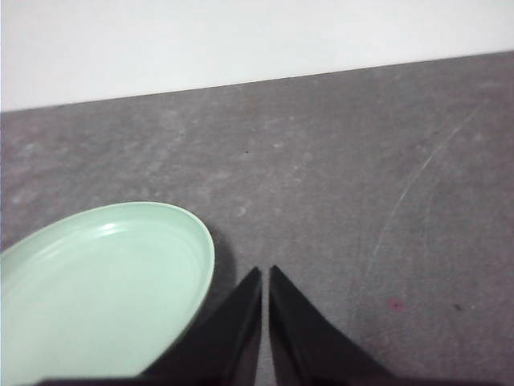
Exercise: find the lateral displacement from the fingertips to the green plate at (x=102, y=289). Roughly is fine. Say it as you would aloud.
Left five inches
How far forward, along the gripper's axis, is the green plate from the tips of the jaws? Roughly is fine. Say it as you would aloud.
Six inches
